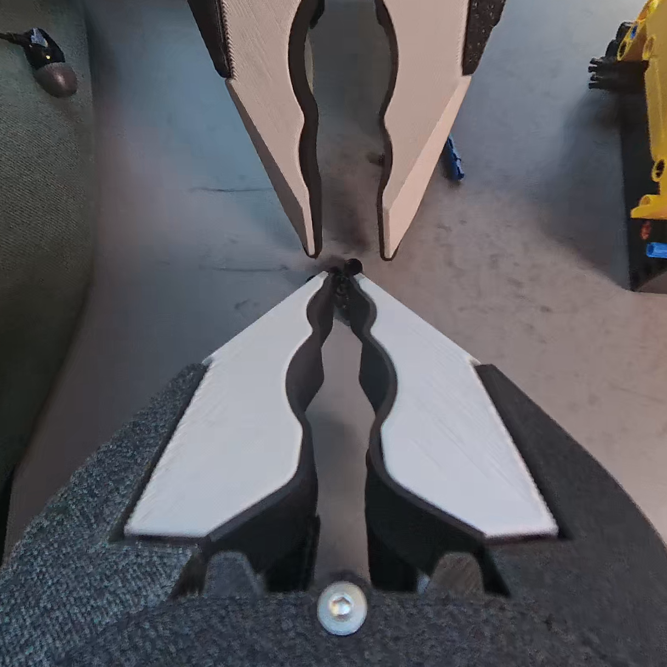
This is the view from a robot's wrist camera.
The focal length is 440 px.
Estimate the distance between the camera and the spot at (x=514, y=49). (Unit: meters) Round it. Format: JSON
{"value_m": 0.19}
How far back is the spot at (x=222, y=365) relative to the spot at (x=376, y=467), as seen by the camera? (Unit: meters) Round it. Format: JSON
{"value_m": 0.02}
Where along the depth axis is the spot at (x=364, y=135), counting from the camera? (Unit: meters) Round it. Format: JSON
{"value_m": 0.19}
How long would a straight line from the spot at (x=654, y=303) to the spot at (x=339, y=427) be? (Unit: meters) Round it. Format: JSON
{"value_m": 0.13}
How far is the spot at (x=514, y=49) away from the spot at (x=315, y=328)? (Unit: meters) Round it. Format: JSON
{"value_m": 0.18}
